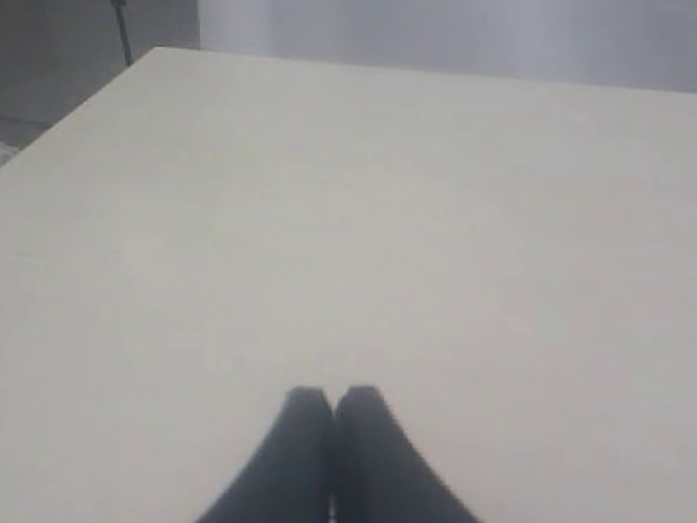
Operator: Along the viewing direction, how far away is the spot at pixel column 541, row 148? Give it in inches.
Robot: 22.3 inches
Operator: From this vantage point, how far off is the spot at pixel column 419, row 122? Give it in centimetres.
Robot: 60.2 centimetres
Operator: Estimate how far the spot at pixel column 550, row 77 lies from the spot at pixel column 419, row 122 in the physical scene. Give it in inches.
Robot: 14.8 inches
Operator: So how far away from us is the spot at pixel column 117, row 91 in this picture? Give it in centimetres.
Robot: 65.1 centimetres
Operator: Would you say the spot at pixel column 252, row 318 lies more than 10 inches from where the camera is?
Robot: yes
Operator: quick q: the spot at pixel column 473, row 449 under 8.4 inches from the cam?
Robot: no
